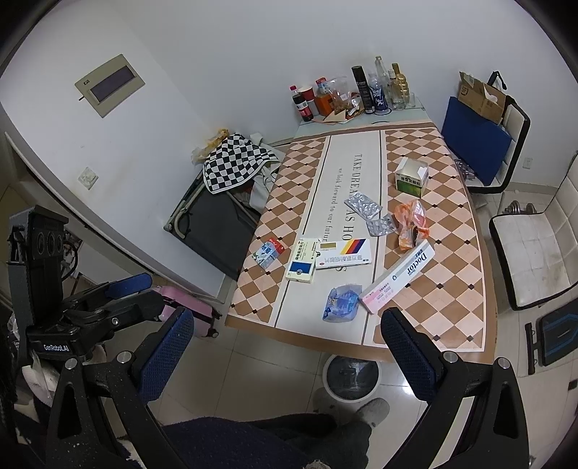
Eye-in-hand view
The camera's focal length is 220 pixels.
Operator: camera to the small milk carton located at column 270, row 252 distance pls
In millimeters, please. Roughly is fine. Just the number.
Robot: 773
Operator: what's the real distance the white bin located at column 352, row 376 to the orange wrapper located at column 410, row 224
In millimeters, please. Roughly is fine. Just the number.
Robot: 806
Operator: How far is it from the small milk carton located at column 270, row 252 over to the green box located at column 411, row 179? In millimeters, please. Roughly is fine. Just the number.
Robot: 541
Operator: At what distance from the camera does the blue crumpled wrapper located at column 341, row 302 appear? In millimeters, please. Roughly is fine. Just the number.
Robot: 572
Operator: How far from the camera would you say the white bin located at column 352, row 376 is? In millimeters, please. Roughly is fine. Just the number.
Robot: 938
Operator: If you stretched a string from the checkered table located at column 452, row 259 straight to the blue crumpled wrapper located at column 341, row 302, how long would it be? In millimeters, please. Roughly is fine. Just the number.
Robot: 341
